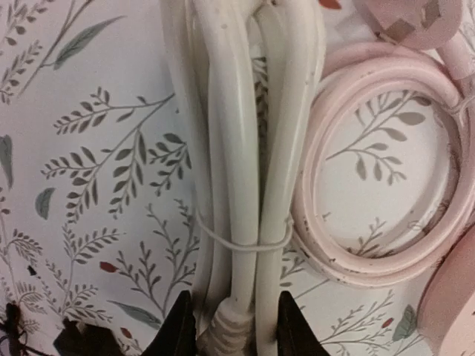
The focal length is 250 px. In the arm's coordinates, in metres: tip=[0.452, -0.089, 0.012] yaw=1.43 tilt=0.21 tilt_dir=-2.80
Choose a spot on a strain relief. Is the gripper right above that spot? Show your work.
Strain relief: at (228, 326)
Where the gripper would land: (236, 305)
Error right in the image ≈ -0.001 m
Error up in the image ≈ 0.007 m (as if seen from straight overhead; perspective puts the point's pixel below the landing spot)
Image right, in the arm's axes = (cos(yaw), sin(yaw)) = (cos(1.43), sin(1.43)) = (0.140, 0.990)
Image up, in the arm's axes = (-sin(yaw), cos(yaw)) = (-0.990, 0.140)
Move = error right * image right + error up * image up = -0.001 * (0.140, 0.990) + 0.007 * (-0.990, 0.140) = (-0.007, 0.000) m
Goal = tip + move = (0.452, -0.089) + (-0.007, 0.000) = (0.445, -0.089) m
Length of the move = sqrt((-0.007)^2 + 0.000^2) = 0.007 m
Lined up (within 0.02 m)? 0.007 < 0.02, so yes
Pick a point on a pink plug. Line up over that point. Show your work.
Pink plug: at (415, 15)
Where the gripper would land: (236, 305)
Error right in the image ≈ 0.074 m
Error up in the image ≈ 0.120 m
Image right, in the arm's axes = (cos(yaw), sin(yaw)) = (cos(1.43), sin(1.43)) = (0.140, 0.990)
Image up, in the arm's axes = (-sin(yaw), cos(yaw)) = (-0.990, 0.140)
Move = error right * image right + error up * image up = 0.074 * (0.140, 0.990) + 0.120 * (-0.990, 0.140) = (-0.108, 0.090) m
Goal = tip + move = (0.452, -0.089) + (-0.108, 0.090) = (0.344, 0.001) m
Length of the move = sqrt((-0.108)^2 + 0.090^2) = 0.141 m
Lined up before the move (within 0.02 m)? 0.141 >= 0.02, so no
